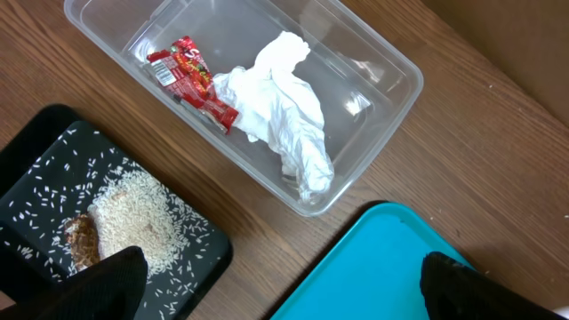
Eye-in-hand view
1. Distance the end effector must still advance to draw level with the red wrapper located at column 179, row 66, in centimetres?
Around 29.3 cm
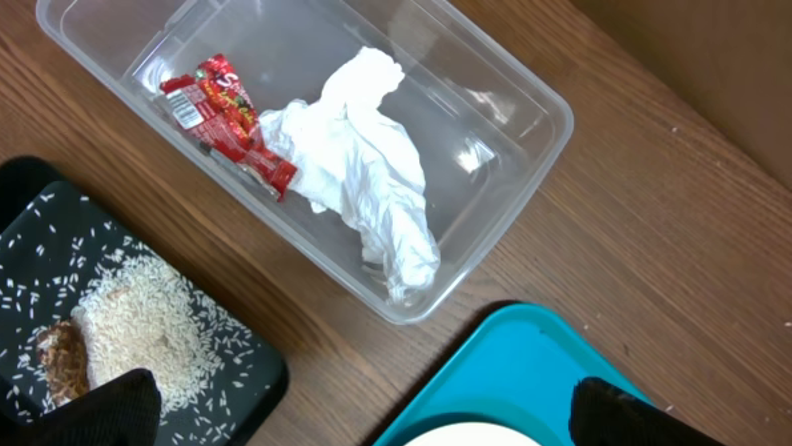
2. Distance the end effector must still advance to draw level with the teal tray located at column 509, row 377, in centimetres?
Around 21.2 cm
